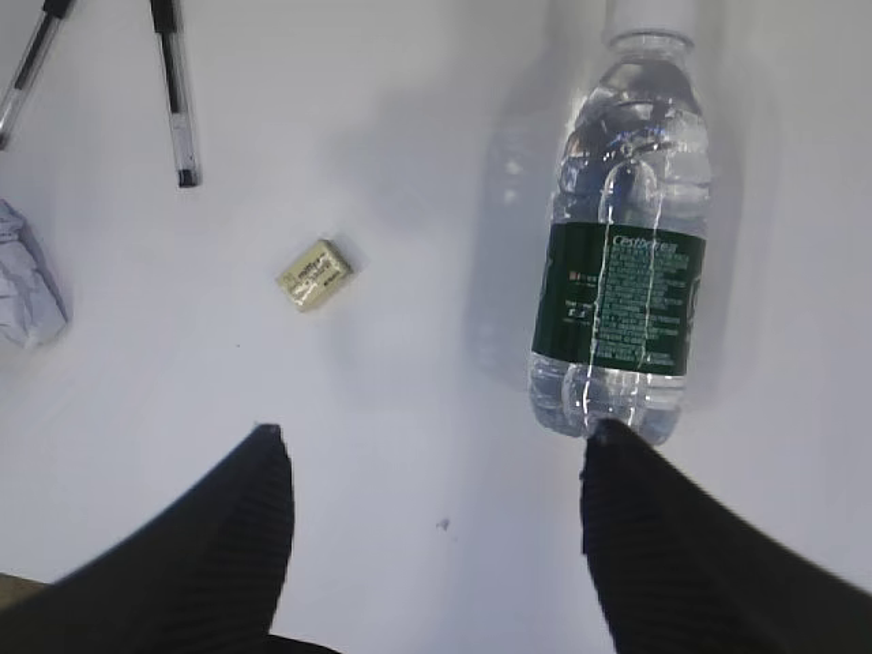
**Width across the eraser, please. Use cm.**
approximately 3.4 cm

